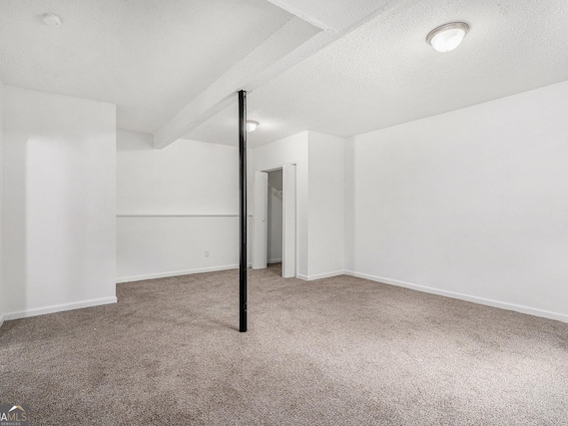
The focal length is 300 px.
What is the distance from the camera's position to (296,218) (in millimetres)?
4968

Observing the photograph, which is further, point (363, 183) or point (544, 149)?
point (363, 183)

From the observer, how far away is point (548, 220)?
3.09 m

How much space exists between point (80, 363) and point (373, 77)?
133 inches

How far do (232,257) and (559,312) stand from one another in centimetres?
470

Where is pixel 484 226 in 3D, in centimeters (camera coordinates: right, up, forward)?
(237, -16, 354)

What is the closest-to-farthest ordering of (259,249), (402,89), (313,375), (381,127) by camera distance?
(313,375), (402,89), (381,127), (259,249)

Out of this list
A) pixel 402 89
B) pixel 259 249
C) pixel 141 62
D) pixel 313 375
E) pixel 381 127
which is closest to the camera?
pixel 313 375

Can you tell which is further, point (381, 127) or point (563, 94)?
point (381, 127)

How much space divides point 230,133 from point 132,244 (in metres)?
2.38

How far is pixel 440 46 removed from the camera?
7.24 ft

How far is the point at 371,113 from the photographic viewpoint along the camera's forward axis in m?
3.94

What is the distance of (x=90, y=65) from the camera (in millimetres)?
2691

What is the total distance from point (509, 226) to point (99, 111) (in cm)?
487

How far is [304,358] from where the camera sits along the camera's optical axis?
221 cm

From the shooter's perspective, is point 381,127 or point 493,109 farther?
point 381,127

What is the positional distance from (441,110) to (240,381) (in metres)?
3.81

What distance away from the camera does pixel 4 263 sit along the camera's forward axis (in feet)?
9.84

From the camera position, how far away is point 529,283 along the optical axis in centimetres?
320

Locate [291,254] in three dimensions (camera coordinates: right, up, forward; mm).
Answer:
(136, -706, 5058)

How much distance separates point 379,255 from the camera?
15.4ft

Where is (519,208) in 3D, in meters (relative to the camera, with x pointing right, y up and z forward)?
(2.58, 0.06, 3.28)

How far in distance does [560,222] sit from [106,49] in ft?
14.8
